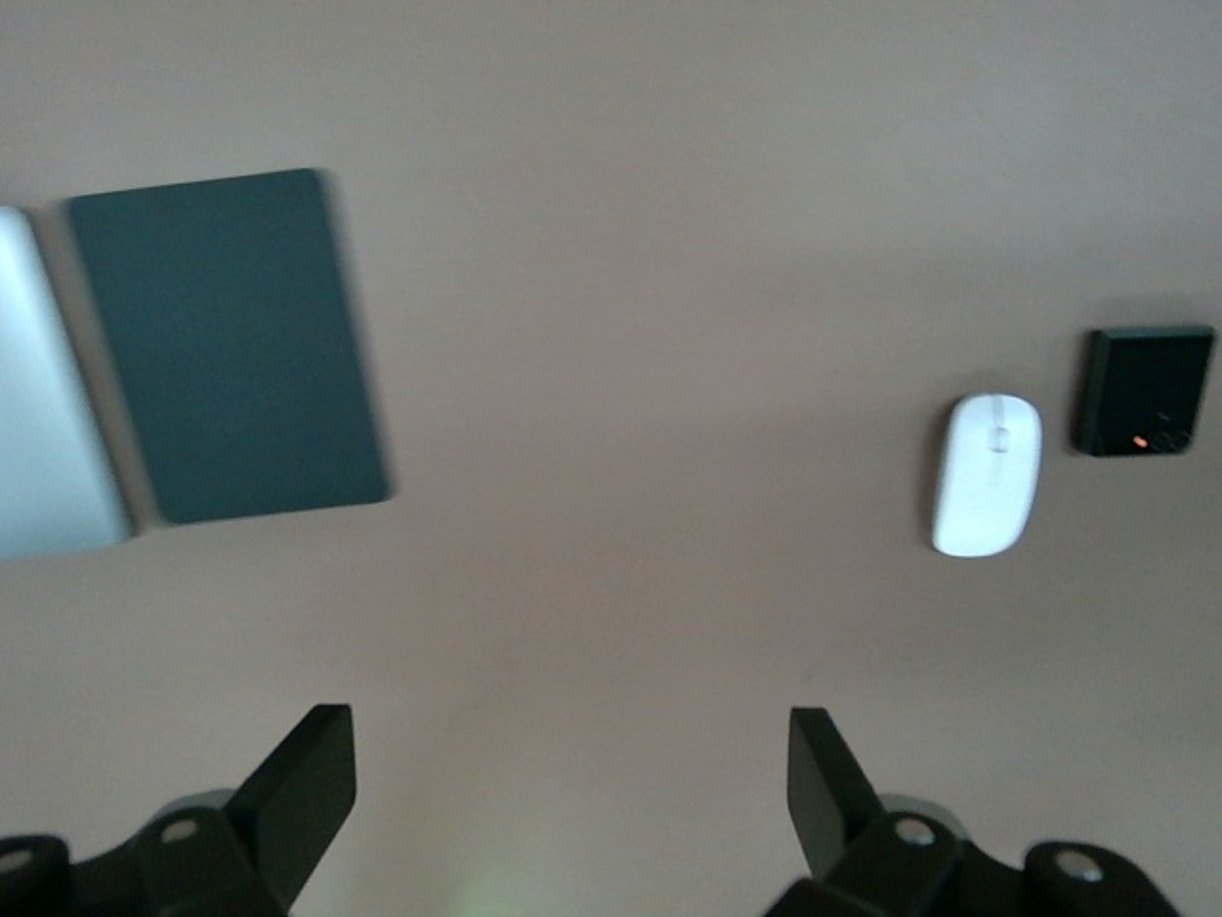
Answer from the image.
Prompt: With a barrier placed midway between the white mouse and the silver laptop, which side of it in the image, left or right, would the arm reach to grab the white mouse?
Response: right

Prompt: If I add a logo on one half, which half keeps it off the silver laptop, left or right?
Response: right

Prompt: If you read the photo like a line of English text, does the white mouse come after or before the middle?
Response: after

